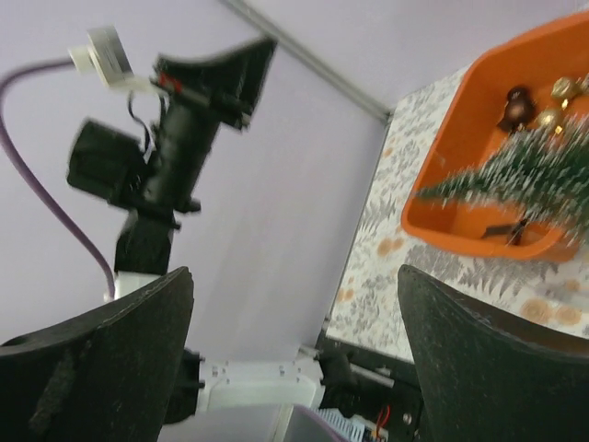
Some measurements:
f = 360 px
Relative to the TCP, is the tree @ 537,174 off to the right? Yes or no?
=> yes
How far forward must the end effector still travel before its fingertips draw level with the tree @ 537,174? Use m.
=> Still 0.064 m.
